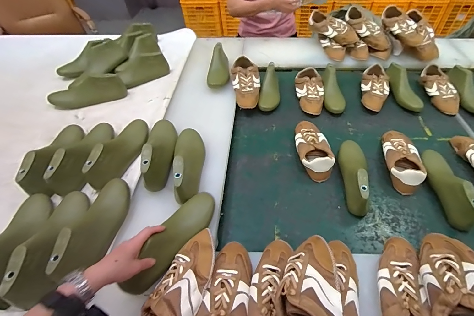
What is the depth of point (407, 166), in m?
0.73
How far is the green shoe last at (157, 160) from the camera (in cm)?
71.3
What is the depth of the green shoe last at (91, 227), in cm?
55.2
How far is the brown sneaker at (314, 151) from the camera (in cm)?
79.7
